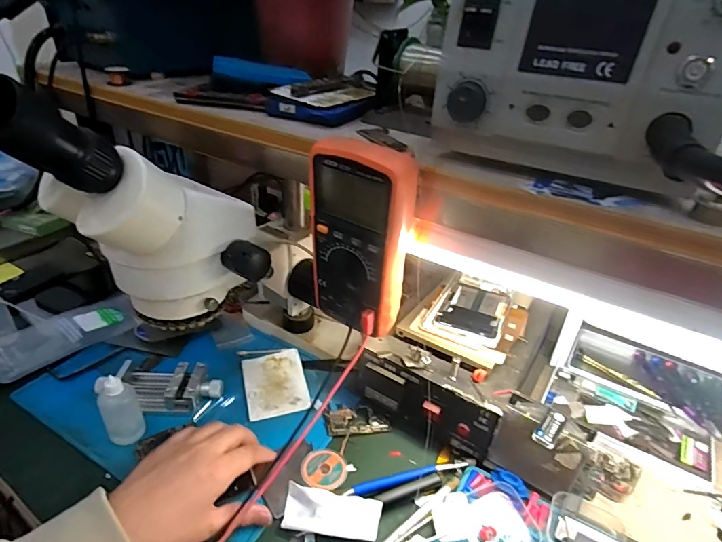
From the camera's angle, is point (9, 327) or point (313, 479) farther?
point (9, 327)

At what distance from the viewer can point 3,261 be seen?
742 millimetres

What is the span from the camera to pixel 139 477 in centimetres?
35.0

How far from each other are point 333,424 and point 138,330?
0.985ft

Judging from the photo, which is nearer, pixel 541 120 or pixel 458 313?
pixel 541 120

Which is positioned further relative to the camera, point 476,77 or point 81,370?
point 81,370

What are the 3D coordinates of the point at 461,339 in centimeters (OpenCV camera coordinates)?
(10.7, 7.4, 46.4)

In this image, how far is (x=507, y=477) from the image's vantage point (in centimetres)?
43.1

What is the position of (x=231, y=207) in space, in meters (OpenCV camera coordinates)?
(-0.112, -0.054, 0.377)

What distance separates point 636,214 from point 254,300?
1.649ft

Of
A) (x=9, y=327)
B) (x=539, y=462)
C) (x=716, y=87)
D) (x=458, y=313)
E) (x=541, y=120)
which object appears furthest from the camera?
(x=9, y=327)

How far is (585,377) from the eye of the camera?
58.5cm

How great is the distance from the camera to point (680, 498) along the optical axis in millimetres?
441

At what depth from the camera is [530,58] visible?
0.300m

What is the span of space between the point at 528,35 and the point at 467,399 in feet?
1.030

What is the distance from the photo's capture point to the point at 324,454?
0.441 meters

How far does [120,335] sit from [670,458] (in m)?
0.679

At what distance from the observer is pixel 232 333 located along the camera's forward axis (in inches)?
24.09

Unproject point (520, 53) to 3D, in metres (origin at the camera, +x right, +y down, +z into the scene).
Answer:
(0.109, -0.149, 0.304)

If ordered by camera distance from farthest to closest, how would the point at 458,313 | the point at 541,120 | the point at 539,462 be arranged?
the point at 458,313, the point at 539,462, the point at 541,120

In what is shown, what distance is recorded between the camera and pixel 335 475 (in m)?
0.425

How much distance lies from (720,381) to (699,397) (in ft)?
0.204

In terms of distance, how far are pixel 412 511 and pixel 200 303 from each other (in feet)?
0.916
